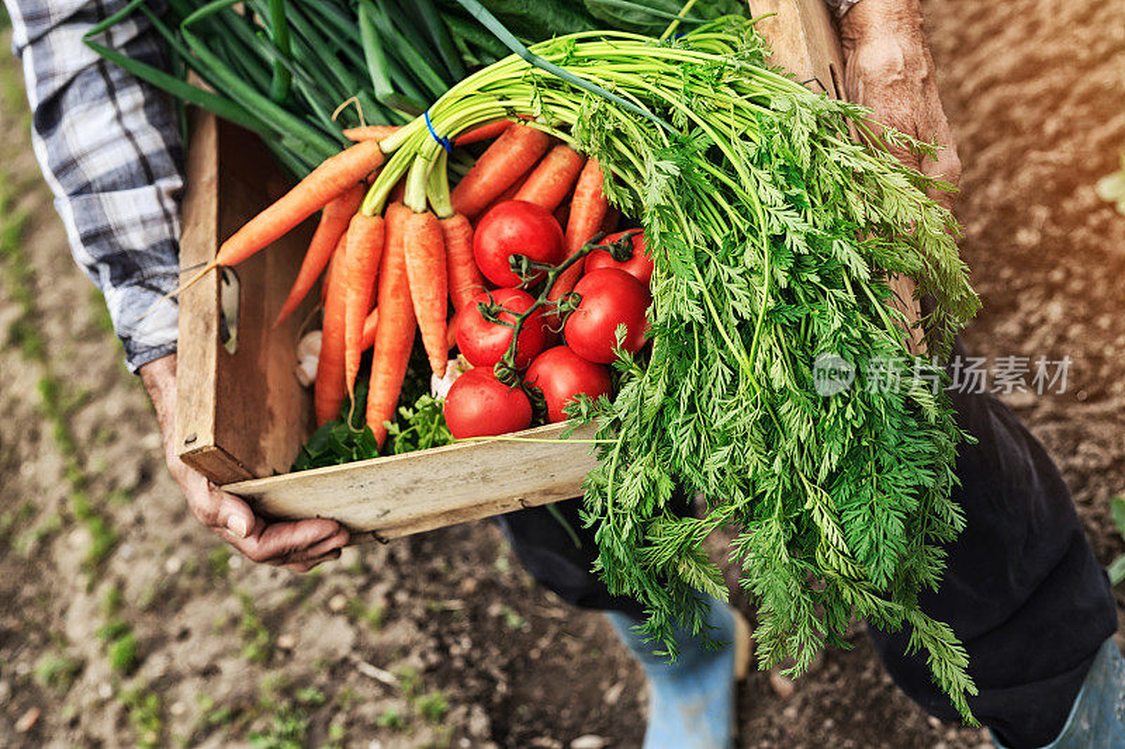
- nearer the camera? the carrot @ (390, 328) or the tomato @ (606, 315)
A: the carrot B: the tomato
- B
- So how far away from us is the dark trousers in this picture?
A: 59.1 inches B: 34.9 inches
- B
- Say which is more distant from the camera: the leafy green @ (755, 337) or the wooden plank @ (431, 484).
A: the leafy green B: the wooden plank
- B
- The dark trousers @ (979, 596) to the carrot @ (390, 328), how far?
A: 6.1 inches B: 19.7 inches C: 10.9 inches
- B
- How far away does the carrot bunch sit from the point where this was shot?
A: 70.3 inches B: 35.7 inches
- B
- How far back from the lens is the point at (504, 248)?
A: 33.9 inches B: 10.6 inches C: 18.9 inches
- A
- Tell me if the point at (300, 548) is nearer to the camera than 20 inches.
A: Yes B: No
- B
